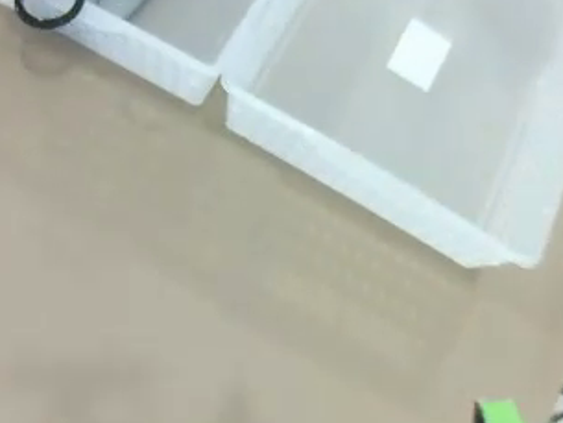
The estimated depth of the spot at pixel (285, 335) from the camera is 412 millimeters.
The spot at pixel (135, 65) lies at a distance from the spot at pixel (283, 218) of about 136 millimeters.
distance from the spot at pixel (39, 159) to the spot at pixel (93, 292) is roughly 93 millimeters
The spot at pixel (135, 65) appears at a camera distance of 414 millimeters.
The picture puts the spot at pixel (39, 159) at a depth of 407 millimeters.
